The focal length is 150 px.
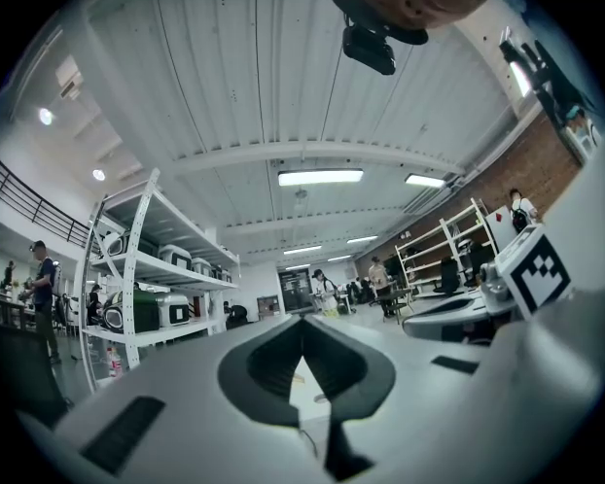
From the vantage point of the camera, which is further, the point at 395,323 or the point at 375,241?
the point at 375,241

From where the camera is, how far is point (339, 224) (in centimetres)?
417.2

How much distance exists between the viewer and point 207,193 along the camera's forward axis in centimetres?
210.1

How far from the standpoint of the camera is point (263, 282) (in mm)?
5608

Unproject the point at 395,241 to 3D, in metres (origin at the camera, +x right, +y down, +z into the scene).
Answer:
(3.414, -0.025, 4.858)

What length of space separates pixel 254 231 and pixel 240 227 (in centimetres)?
32.8

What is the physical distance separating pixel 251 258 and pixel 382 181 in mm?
4499

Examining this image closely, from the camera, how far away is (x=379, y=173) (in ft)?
7.98

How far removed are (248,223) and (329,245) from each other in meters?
2.88

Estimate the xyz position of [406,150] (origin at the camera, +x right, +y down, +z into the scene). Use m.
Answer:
(1.729, -1.549, 1.917)

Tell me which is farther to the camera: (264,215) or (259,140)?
(264,215)

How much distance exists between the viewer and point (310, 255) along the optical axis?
5.54 meters

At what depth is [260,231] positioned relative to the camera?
338.3 cm

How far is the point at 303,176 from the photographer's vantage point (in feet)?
5.77

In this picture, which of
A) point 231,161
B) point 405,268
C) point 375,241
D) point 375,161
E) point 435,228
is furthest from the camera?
point 375,241

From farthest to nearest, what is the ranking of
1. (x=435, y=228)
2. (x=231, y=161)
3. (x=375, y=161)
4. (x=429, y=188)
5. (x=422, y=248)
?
1. (x=422, y=248)
2. (x=435, y=228)
3. (x=429, y=188)
4. (x=375, y=161)
5. (x=231, y=161)

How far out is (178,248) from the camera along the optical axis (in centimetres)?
105.6

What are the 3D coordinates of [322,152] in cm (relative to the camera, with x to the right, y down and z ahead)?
(24.3, -110.8, 163.0)

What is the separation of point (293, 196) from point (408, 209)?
135.31 inches

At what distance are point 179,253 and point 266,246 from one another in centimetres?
364.4

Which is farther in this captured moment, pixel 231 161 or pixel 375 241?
pixel 375 241

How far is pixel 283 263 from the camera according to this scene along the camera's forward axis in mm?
5681

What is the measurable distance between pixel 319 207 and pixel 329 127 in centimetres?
182.6
